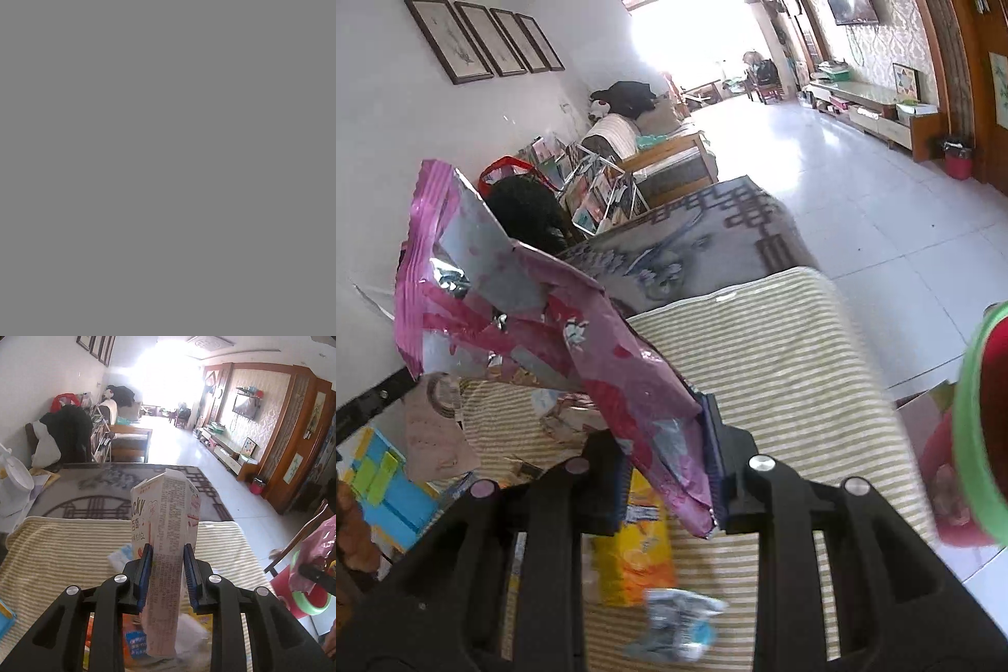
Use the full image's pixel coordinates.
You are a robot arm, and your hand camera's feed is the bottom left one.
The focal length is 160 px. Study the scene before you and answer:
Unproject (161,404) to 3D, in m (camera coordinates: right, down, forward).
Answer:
(-0.214, -3.289, 4.495)

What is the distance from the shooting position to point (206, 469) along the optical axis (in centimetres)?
260.8

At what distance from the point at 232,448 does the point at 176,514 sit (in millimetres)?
3074

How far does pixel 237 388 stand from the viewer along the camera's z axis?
242.4 cm

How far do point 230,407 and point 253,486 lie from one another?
2.132 m

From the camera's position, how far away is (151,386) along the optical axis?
156.62 inches

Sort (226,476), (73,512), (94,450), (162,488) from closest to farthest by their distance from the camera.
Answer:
1. (162,488)
2. (73,512)
3. (94,450)
4. (226,476)

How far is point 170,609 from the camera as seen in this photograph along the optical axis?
0.336 feet

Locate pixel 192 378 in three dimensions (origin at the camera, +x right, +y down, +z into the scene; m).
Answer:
(0.763, -4.030, 3.912)

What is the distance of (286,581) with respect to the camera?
0.345 m

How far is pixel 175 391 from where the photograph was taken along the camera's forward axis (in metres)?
4.193

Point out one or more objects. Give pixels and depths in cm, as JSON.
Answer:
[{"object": "tall white Pocky-type carton", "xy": [165, 543], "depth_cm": 11.4}, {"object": "striped cloth", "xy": [64, 543], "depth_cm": 33.3}]

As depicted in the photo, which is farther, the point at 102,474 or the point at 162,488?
the point at 102,474

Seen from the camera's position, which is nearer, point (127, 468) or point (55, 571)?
point (55, 571)

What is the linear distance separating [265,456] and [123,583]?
9.285 ft

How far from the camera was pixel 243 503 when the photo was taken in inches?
80.37

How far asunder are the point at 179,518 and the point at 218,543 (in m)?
0.355

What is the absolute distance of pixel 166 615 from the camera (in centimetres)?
10.1
